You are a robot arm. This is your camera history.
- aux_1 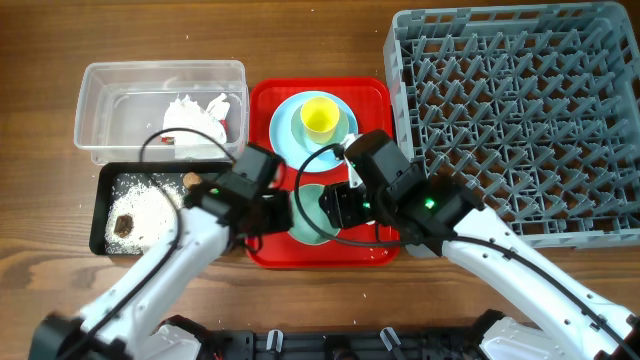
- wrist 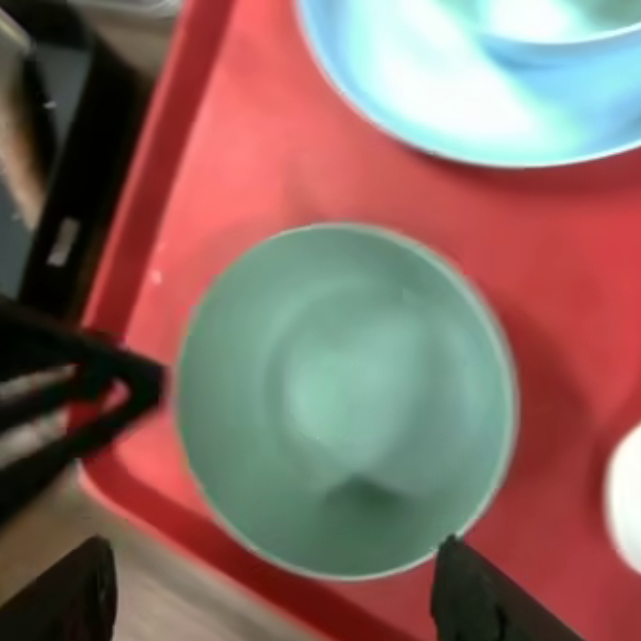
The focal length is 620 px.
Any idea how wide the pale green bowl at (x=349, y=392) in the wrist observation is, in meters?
0.118 m.
